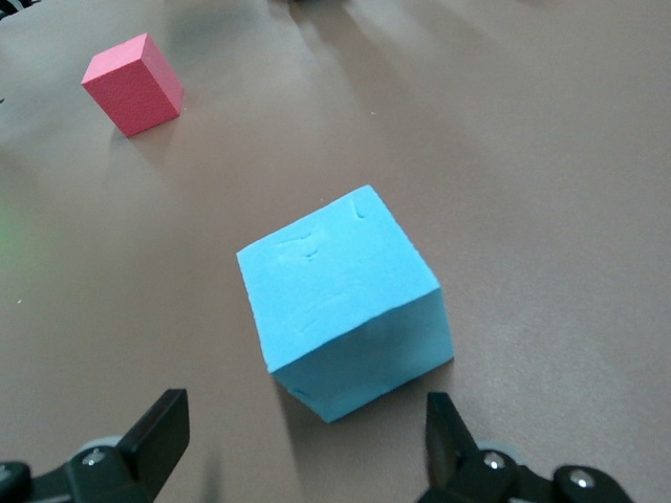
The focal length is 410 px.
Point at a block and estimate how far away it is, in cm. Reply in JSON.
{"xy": [346, 298], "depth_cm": 13.9}
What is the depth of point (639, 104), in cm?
23.0
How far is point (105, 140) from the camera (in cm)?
40.9
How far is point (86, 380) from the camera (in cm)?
22.9
